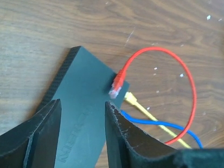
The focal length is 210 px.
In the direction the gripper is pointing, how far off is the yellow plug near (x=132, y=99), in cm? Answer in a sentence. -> The approach-axis offset between the TCP and the yellow plug near (x=132, y=99) is 10.6 centimetres.
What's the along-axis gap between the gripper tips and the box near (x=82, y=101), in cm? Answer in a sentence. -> The approach depth from the fingertips to the box near (x=82, y=101) is about 6.8 centimetres.
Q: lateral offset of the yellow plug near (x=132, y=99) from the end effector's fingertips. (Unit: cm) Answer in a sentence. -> The lateral move that lines the hand up with the yellow plug near (x=132, y=99) is 6.9 centimetres to the right.
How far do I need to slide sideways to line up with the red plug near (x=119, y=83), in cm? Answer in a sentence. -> To be in line with the red plug near (x=119, y=83), the fingertips should slide 4.2 centimetres to the right.
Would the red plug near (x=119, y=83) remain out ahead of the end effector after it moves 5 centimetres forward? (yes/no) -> yes
